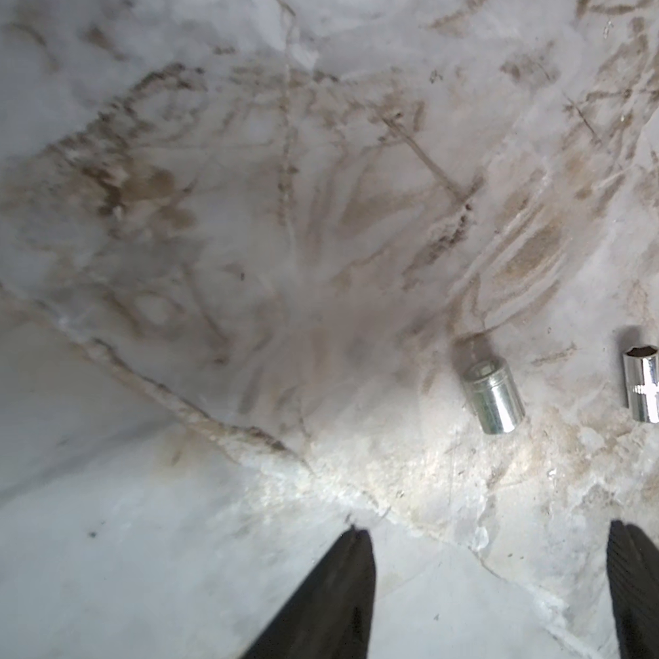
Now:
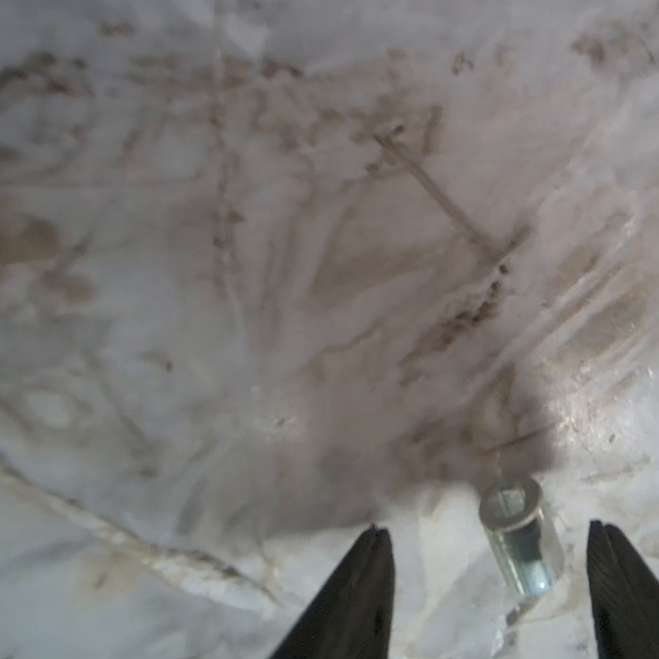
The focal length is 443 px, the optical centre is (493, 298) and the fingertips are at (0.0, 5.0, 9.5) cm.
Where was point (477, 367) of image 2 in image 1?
[454, 276]
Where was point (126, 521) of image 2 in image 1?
[201, 403]
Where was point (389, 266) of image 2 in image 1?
[393, 204]
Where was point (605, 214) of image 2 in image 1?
[529, 171]
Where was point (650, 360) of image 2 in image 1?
[568, 271]
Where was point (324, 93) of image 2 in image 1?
[352, 92]
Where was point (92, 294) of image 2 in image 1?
[193, 222]
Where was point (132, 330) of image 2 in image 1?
[218, 249]
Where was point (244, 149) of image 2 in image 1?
[301, 125]
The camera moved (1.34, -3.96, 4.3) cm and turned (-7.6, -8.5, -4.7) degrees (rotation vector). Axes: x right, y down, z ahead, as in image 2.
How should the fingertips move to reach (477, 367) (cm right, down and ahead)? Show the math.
In image 1: (454, 276)
Lens distortion: small
With the camera's turn undone = (454, 276) rotated by (7.6, 8.5, 4.7) degrees = (524, 216)
Parallax in y = 216 − 367 = -151 px
Pixels from centre = 216 − 298 = -82 px
Depth = (focal length × move down − pixels from centre × move ahead) ÷ parallax = (443 × (-3.96) − (-82) × 4.3) ÷ (-151) = (-1754.28 − (-352.6)) ÷ (-151) = -1401.68 ÷ (-151) = 9.3 cm
Right of the camera = (x − centre x) × depth ÷ focal length = (477 − 493) × 9.3 ÷ 443 = -0.3 cm
Down from the camera = (y − centre y) × depth ÷ focal length = (367 − 298) × 9.3 ÷ 443 = 1.4 cm
Offset = (right, down, depth) − fingertips = (-0.3, 1.4, 9.3) − (0.0, 5.0, 9.5) = (-0.3, -3.6, -0.2) cm
Between the fingers? no
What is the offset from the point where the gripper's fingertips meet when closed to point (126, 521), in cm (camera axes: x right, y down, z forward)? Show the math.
In image 1: (201, 403)
Lens distortion: small
With the camera's turn undone = (201, 403) rotated by (7.6, 8.5, 4.7) degrees = (287, 317)
Parallax in y = 317 − 521 = -204 px
Pixels from centre = 317 − 298 = 19 px
Depth = (focal length × move down − pixels from centre × move ahead) ÷ parallax = (443 × (-3.96) − 19 × 4.3) ÷ (-204) = (-1754.28 − 81.7) ÷ (-204) = -1835.98 ÷ (-204) = 9.0 cm
Right of the camera ≈ -7.5 cm
Down from the camera ≈ 4.2 cm
Offset = (right, down, depth) − fingertips = (-7.5, 4.2, 9.0) − (0.0, 5.0, 9.5) = (-7.5, -0.8, -0.5) cm
Between the fingers? no
